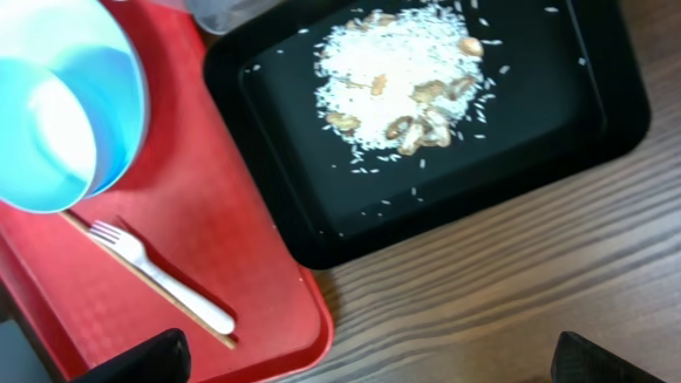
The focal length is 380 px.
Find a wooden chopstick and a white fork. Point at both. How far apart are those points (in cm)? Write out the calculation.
Wooden chopstick: at (161, 291), depth ≈ 35.9 cm
White fork: at (104, 233), depth ≈ 35.3 cm
Gap in the image plane ≈ 7.4 cm
Depth gap = 35.9 − 35.3 = 0.6 cm
Total distance = √(gap in the image plane² + depth gap²) = √(7.4² + 0.6²) = 7.4 cm
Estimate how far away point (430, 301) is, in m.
0.34
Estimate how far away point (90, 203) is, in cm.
35.4
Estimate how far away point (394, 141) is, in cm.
30.2
